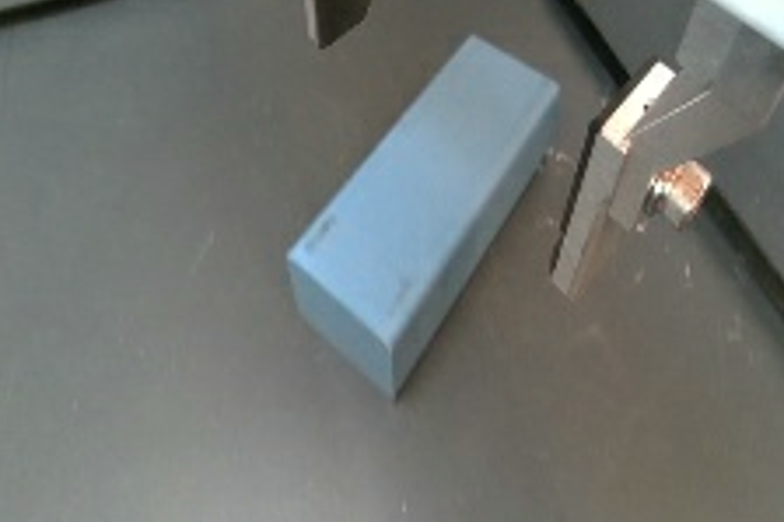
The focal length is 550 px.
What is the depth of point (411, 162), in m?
0.179
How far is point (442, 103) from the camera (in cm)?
19.3
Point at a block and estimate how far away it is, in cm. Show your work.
Position in the image: (390, 253)
Edge pixels: (358, 169), (486, 248)
Size in the image = √((486 - 358)² + (248 - 169)²) = 150 px
Physical size ≈ 4.6 cm
Distance = focal length · physical size / size in the image = 550 · 4.6 / 150 = 16.9 cm
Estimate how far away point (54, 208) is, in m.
0.206
